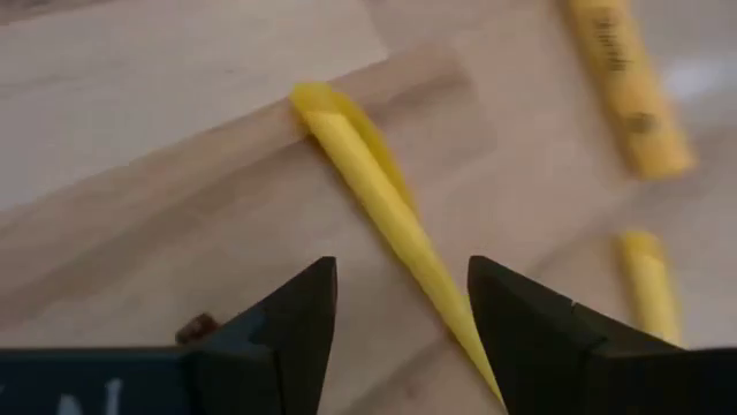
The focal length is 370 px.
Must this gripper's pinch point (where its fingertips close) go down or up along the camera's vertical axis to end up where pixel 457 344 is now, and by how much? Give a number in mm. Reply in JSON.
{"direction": "down", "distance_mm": 27}

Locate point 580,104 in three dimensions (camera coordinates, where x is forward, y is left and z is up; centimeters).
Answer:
(15.9, -9.0, 4.6)

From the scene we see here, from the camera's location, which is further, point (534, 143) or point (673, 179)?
point (673, 179)

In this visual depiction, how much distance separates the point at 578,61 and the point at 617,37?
0.016m

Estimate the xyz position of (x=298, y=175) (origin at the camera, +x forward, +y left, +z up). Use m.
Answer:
(0.117, 0.023, 0.011)

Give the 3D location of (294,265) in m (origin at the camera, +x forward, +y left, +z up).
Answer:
(0.115, 0.024, -0.017)

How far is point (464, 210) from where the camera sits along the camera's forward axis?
0.136 m

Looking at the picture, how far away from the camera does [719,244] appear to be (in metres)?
0.181

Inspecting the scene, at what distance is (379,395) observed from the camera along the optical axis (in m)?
0.120

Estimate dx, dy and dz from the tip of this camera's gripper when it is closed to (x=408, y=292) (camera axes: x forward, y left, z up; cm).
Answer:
(1.6, -0.2, -0.8)

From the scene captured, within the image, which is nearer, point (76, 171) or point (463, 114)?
point (76, 171)

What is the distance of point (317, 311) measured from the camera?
0.081 m

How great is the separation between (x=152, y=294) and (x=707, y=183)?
24.3 cm

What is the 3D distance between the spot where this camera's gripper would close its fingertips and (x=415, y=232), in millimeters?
16

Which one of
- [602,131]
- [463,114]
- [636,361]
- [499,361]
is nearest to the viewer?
[636,361]

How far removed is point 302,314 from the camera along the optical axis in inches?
2.78

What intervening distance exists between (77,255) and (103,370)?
0.080m

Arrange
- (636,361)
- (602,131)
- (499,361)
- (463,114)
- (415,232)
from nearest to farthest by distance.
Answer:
(636,361), (499,361), (415,232), (463,114), (602,131)

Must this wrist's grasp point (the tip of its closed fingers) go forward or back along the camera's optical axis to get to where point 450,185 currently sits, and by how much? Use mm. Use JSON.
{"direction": "forward", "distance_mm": 26}

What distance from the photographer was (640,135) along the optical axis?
0.154 m

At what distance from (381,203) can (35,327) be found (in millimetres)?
96

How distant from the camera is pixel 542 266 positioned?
145 millimetres

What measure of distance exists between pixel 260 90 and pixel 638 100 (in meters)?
0.148

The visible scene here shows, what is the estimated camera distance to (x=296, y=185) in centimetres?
11.7

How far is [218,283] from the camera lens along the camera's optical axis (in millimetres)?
107

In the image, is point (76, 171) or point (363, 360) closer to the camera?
point (76, 171)

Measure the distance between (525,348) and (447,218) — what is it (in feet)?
0.208
